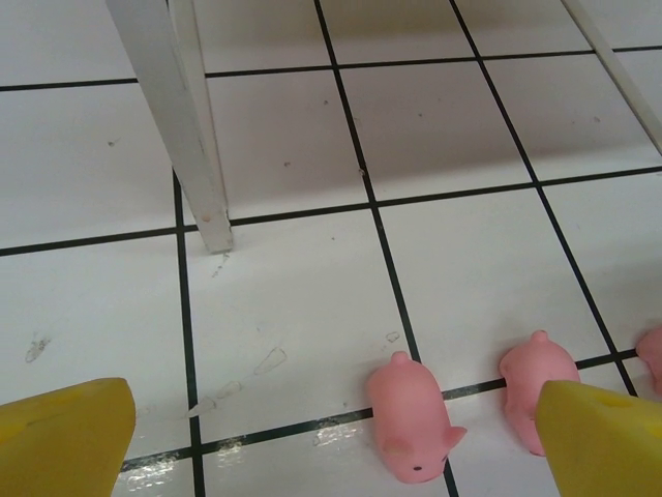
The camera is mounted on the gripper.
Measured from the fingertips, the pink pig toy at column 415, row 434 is 74 mm away.
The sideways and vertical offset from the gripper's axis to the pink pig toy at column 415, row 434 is 30 mm to the right and 56 mm down.
